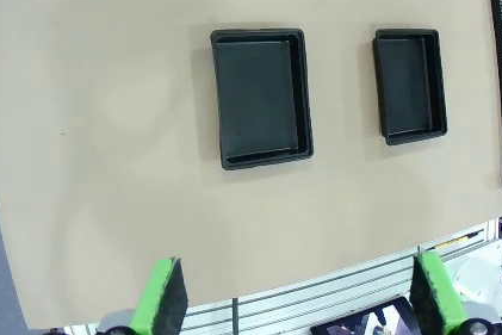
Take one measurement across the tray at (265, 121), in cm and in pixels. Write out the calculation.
True size: about 18.9 cm
Opposite edges: (257, 31), (267, 164)
Size in the image = sqrt((267 - 257)^2 + (164 - 31)^2) = 133 px
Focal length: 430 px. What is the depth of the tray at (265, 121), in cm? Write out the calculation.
Depth = focal length * true size / size in the image = 430 * 18.9 / 133 = 61.1 cm
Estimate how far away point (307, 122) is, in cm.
62.9
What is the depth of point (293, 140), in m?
0.646
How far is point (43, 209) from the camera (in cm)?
50.0
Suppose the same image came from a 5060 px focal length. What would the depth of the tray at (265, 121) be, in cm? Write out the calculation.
Depth = focal length * true size / size in the image = 5060 * 18.9 / 133 = 719.1 cm
